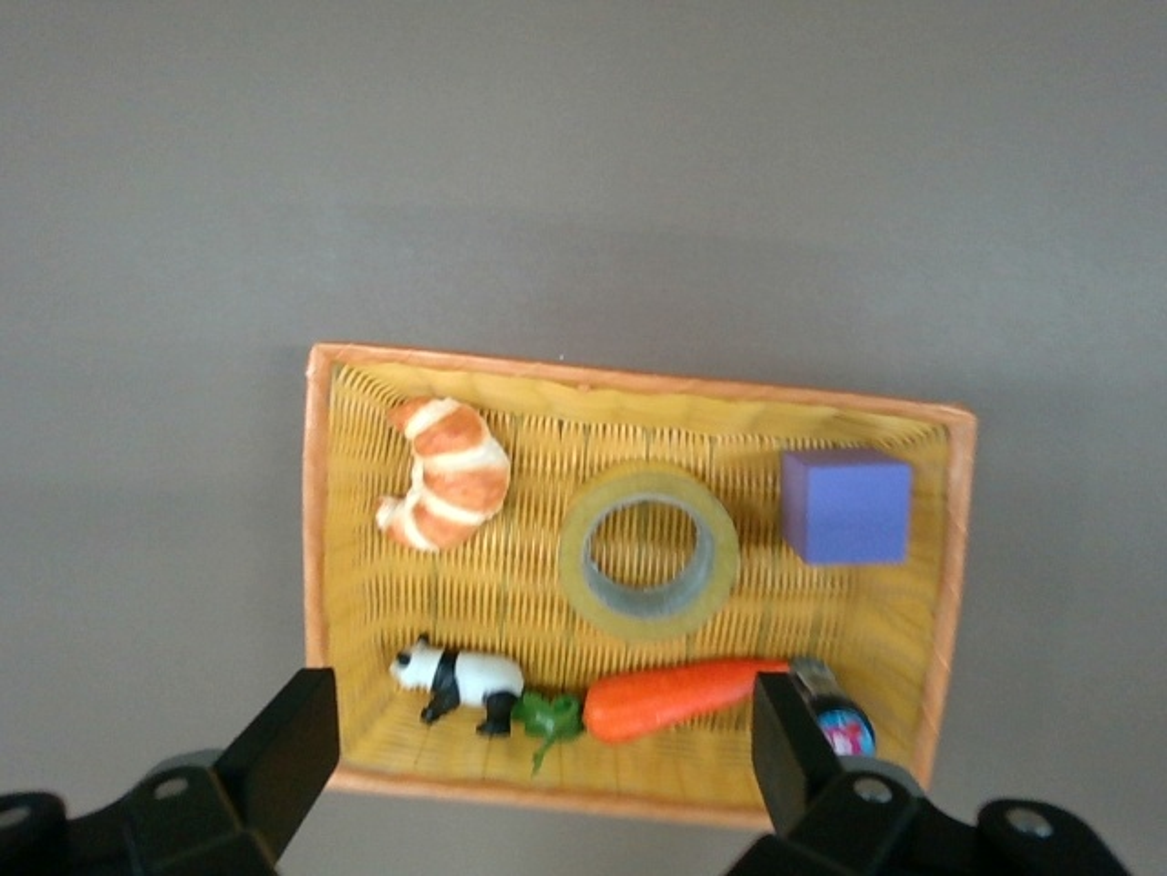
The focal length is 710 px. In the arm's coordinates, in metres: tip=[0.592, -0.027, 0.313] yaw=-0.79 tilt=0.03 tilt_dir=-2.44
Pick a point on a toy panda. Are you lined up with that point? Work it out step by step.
Toy panda: at (460, 676)
Going straight down, the gripper lands at: (575, 482)
Error right in the picture ≈ -0.079 m
Error up in the picture ≈ -0.126 m
Picture right, in the arm's axes = (cos(yaw), sin(yaw)) = (cos(-0.79), sin(-0.79)) = (0.704, -0.710)
Picture up, in the arm's axes = (-sin(yaw), cos(yaw)) = (0.710, 0.704)
Move = error right * picture right + error up * picture up = -0.079 * (0.704, -0.710) + (-0.126) * (0.710, 0.704) = (-0.145, -0.033) m
Target = tip + move = (0.592, -0.027) + (-0.145, -0.033) = (0.447, -0.060) m
Length of the move = sqrt((-0.145)^2 + (-0.033)^2) = 0.149 m
Lined up (within 0.02 m)? 0.149 >= 0.02, so no
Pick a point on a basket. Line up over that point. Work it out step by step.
Basket: at (881, 621)
Going straight down, the gripper lands at: (575, 482)
Error right in the picture ≈ 0.206 m
Error up in the picture ≈ -0.096 m
Picture right, in the arm's axes = (cos(yaw), sin(yaw)) = (cos(-0.79), sin(-0.79)) = (0.704, -0.710)
Picture up, in the arm's axes = (-sin(yaw), cos(yaw)) = (0.710, 0.704)
Move = error right * picture right + error up * picture up = 0.206 * (0.704, -0.710) + (-0.096) * (0.710, 0.704) = (0.077, -0.214) m
Target = tip + move = (0.592, -0.027) + (0.077, -0.214) = (0.669, -0.241) m
Length of the move = sqrt(0.077^2 + (-0.214)^2) = 0.227 m
Already lined up (within 0.02 m)? 0.227 >= 0.02, so no
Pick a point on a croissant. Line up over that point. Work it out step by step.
Croissant: at (460, 479)
Going straight down, the gripper lands at: (575, 482)
Error right in the picture ≈ -0.069 m
Error up in the picture ≈ 0.012 m
Picture right, in the arm's axes = (cos(yaw), sin(yaw)) = (cos(-0.79), sin(-0.79)) = (0.704, -0.710)
Picture up, in the arm's axes = (-sin(yaw), cos(yaw)) = (0.710, 0.704)
Move = error right * picture right + error up * picture up = -0.069 * (0.704, -0.710) + 0.012 * (0.710, 0.704) = (-0.040, 0.057) m
Target = tip + move = (0.592, -0.027) + (-0.040, 0.057) = (0.552, 0.030) m
Length of the move = sqrt((-0.040)^2 + 0.057^2) = 0.070 m
Already lined up (within 0.02 m)? 0.070 >= 0.02, so no
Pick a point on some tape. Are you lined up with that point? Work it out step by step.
Tape: at (670, 610)
Going straight down, the gripper lands at: (575, 482)
Error right in the picture ≈ 0.060 m
Error up in the picture ≈ -0.078 m
Picture right, in the arm's axes = (cos(yaw), sin(yaw)) = (cos(-0.79), sin(-0.79)) = (0.704, -0.710)
Picture up, in the arm's axes = (-sin(yaw), cos(yaw)) = (0.710, 0.704)
Move = error right * picture right + error up * picture up = 0.060 * (0.704, -0.710) + (-0.078) * (0.710, 0.704) = (-0.013, -0.098) m
Target = tip + move = (0.592, -0.027) + (-0.013, -0.098) = (0.579, -0.125) m
Length of the move = sqrt((-0.013)^2 + (-0.098)^2) = 0.099 m
Lined up (within 0.02 m)? 0.099 >= 0.02, so no
